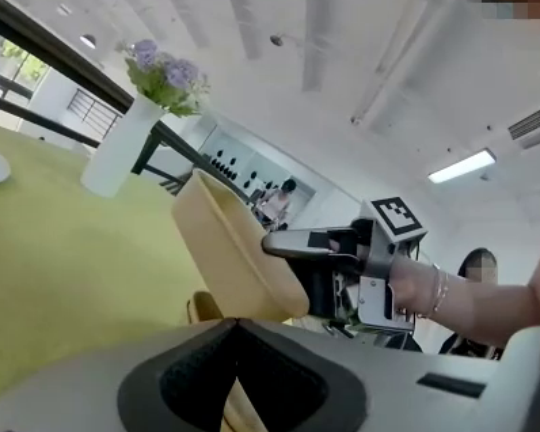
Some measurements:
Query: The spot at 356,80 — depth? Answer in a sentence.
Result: That's 2.90 m.
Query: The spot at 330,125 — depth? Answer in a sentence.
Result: That's 3.79 m.
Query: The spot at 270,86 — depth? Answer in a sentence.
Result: That's 3.89 m.
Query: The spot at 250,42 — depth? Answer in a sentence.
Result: That's 3.29 m.
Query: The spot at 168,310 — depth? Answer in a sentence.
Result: That's 0.23 m.
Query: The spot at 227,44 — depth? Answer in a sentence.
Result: That's 3.54 m.
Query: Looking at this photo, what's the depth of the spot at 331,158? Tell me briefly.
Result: 3.78 m, roughly.
